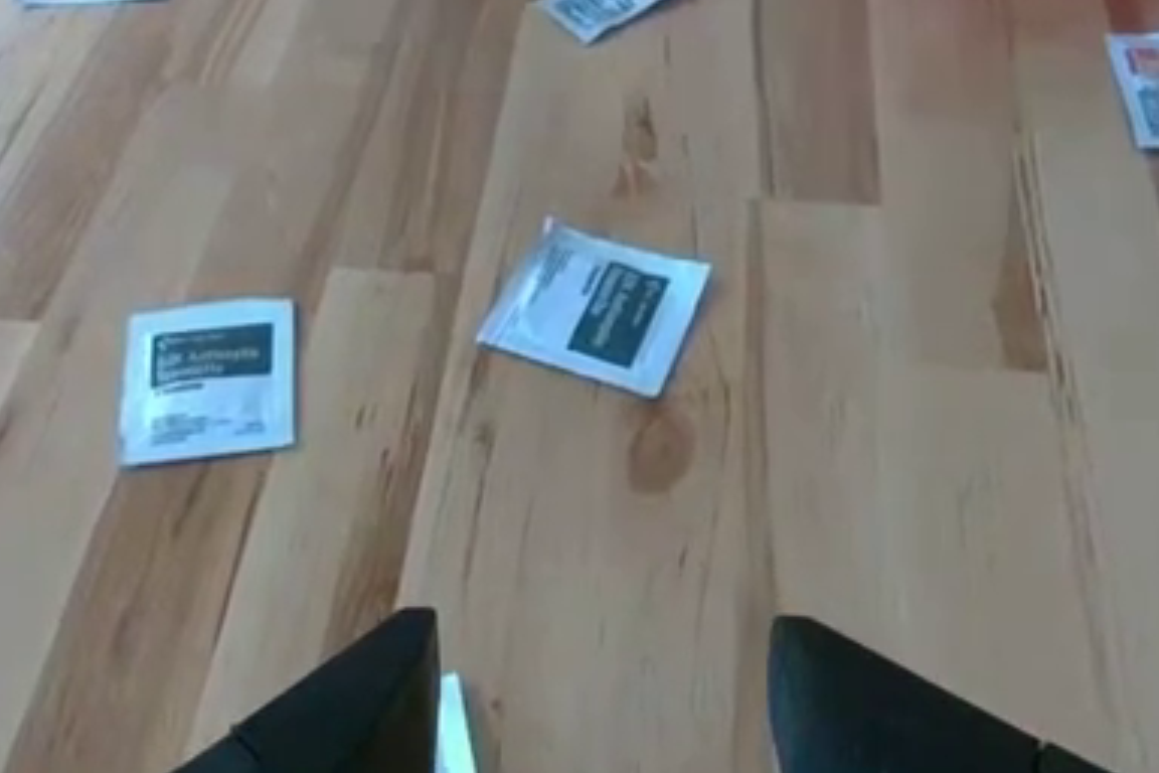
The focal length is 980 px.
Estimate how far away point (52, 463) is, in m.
0.283
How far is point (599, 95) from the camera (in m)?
0.355
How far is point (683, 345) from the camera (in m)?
0.296
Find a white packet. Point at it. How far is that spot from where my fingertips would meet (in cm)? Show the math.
Where the fingertips would meet: pixel (623, 667), depth ≈ 11.0 cm
White packet: pixel (212, 351), depth ≈ 30.2 cm
Ahead = object depth - fingertip depth = 30.2 - 11.0 = 19.2 cm
Right of the fingertips ≈ -10.9 cm
Down from the fingertips ≈ -6.4 cm
Distance = √(ahead² + right² + down²) = √(19.2² + (-10.9)² + (-6.4)²) = 23.0 cm
